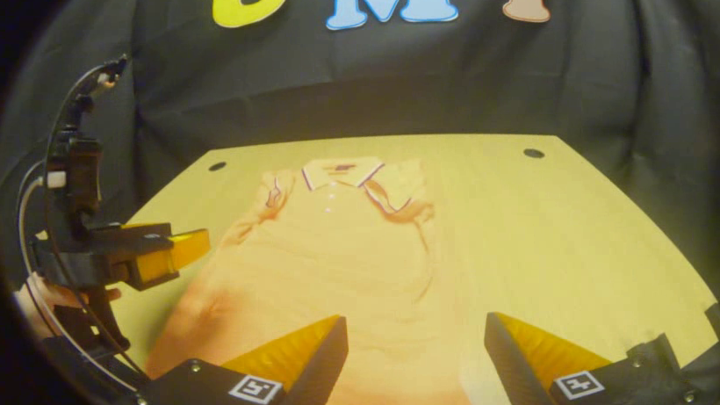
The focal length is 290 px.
need distance pixel (187, 300) to pixel (269, 184)
(in mm) Digits only.
318
Which sits further from the lens, pixel (581, 144) or pixel (187, 300)?
pixel (581, 144)
Which one is closer up, pixel (570, 369) or pixel (218, 237)?
pixel (570, 369)
Depth-wise, which is further back, pixel (189, 155) or pixel (269, 184)?
pixel (189, 155)
What's the length of the vector from pixel (218, 237) to pixel (581, 144)? (in mm) Digits only.
939
